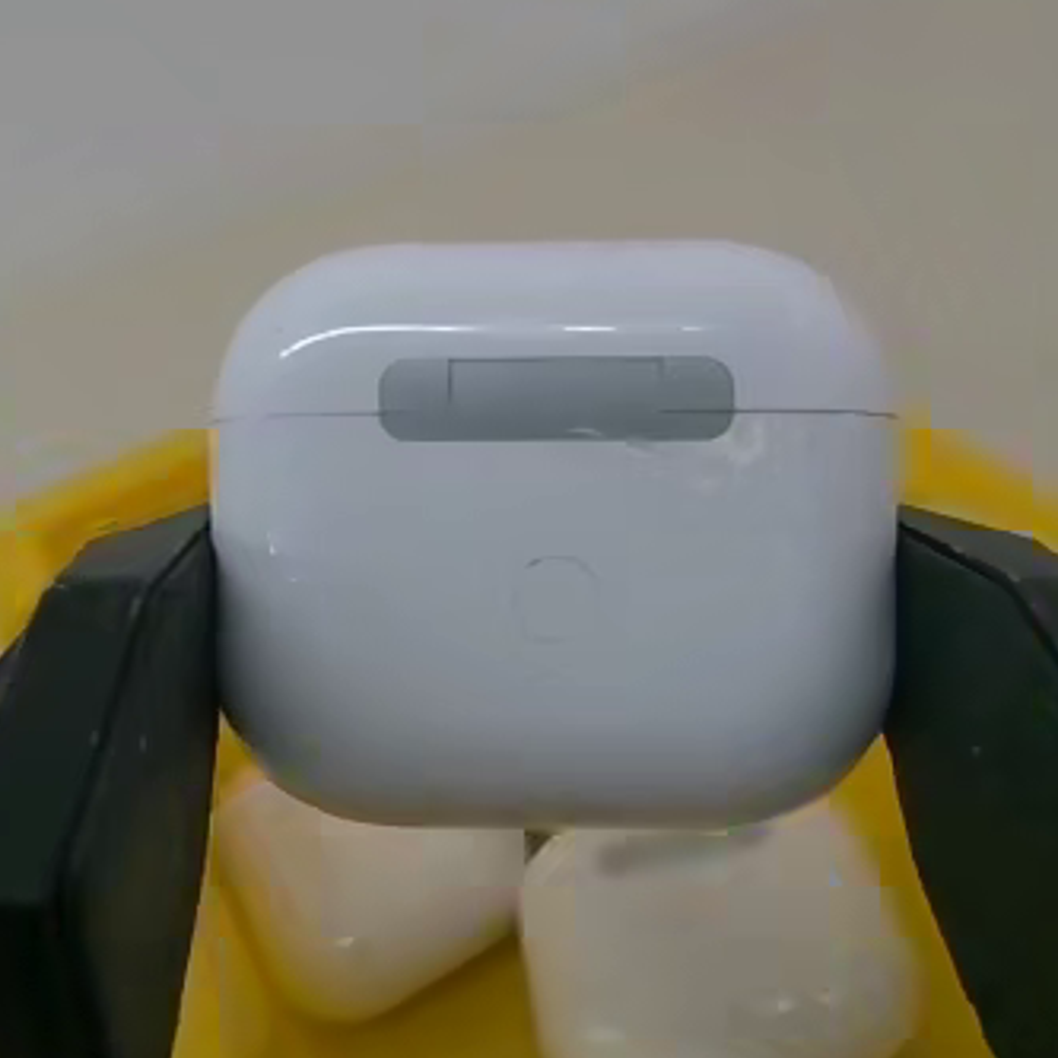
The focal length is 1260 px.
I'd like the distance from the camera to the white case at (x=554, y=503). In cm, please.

8.6 centimeters

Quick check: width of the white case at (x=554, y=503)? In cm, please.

4.8 centimeters

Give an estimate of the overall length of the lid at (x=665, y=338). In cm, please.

4.5 centimeters

